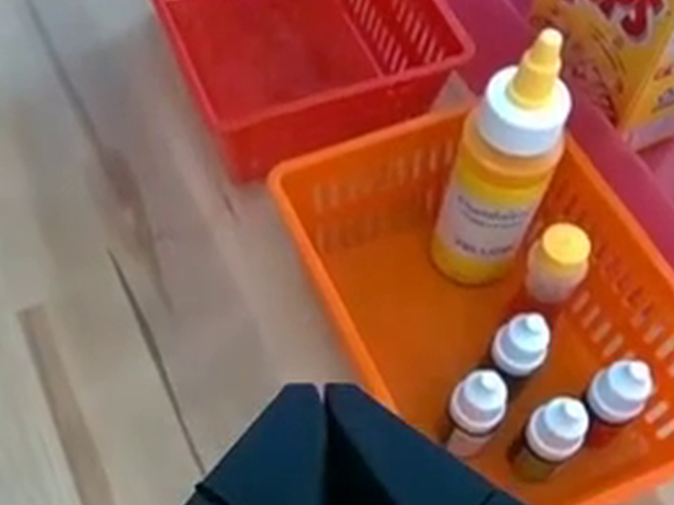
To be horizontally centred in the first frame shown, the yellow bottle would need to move left.
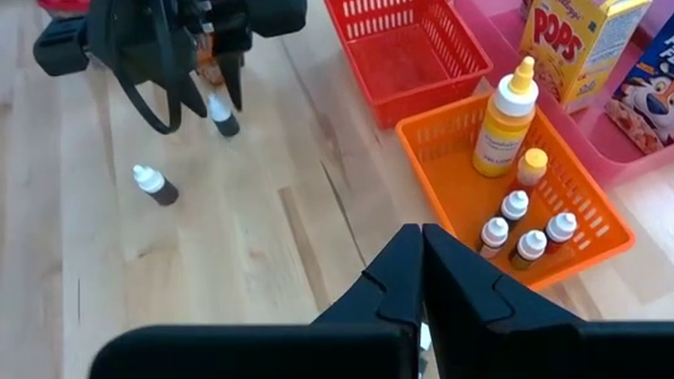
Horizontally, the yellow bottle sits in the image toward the right.
